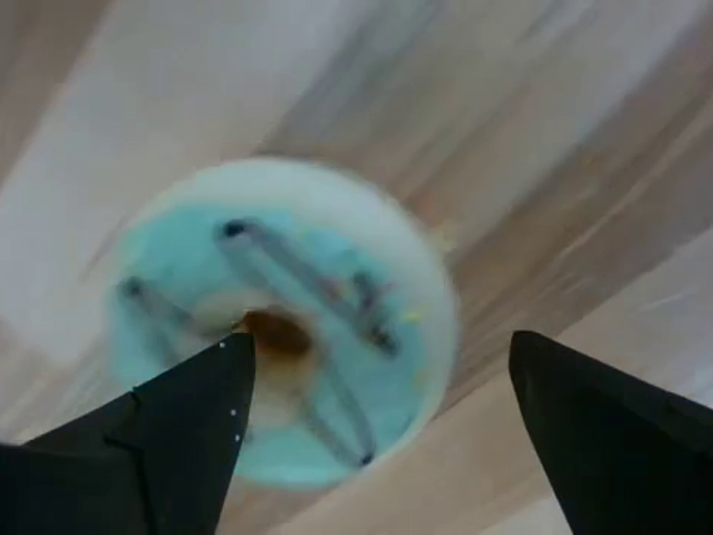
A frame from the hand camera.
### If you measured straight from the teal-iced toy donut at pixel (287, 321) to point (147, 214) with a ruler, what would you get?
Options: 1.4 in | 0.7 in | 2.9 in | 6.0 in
1.4 in

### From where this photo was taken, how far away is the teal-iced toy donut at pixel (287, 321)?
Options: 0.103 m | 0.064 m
0.103 m

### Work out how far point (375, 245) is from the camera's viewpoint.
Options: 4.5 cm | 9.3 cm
9.3 cm

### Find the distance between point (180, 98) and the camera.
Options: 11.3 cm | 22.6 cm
11.3 cm

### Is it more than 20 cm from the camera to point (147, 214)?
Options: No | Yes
No

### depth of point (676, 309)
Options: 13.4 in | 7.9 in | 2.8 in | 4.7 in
4.7 in

